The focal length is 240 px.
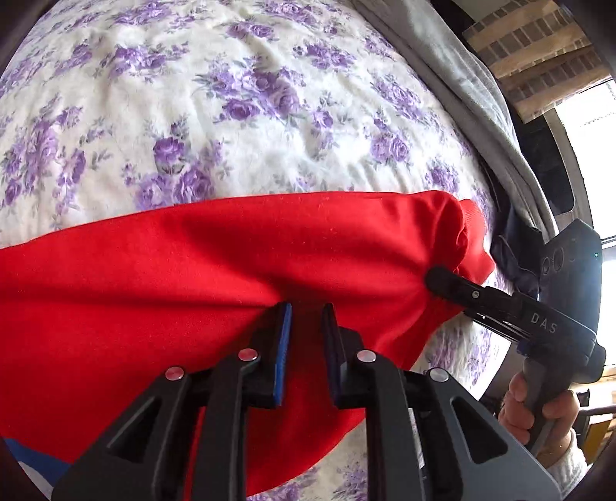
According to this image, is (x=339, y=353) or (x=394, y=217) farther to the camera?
(x=394, y=217)

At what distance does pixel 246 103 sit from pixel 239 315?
0.389 ft

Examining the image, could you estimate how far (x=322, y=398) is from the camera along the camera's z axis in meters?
0.104

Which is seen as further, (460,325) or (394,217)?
(460,325)

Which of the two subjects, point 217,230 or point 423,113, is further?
point 423,113

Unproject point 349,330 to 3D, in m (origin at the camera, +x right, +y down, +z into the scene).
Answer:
(0.018, 0.032, 0.095)

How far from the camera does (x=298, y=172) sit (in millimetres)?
128

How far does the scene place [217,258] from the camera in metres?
0.098

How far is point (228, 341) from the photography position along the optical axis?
0.313ft

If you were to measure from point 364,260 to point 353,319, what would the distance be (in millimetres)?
33

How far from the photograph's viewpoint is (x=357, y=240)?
4.71 inches

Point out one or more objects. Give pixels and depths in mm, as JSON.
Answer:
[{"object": "grey blanket", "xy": [453, 77], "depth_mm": 213}, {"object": "floral bedsheet", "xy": [231, 95], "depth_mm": 114}, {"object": "red pants", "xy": [238, 269], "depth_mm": 102}, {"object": "ribbed cuff", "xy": [471, 231], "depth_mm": 156}]

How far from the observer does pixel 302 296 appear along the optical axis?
0.116 meters

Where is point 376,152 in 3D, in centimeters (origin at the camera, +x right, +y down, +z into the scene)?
(5.3, -7.6, 16.2)

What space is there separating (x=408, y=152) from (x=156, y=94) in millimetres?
195

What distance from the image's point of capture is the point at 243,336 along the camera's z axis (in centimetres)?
9.9

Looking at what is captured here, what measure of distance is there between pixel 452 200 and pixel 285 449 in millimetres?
190

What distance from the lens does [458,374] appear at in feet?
0.546
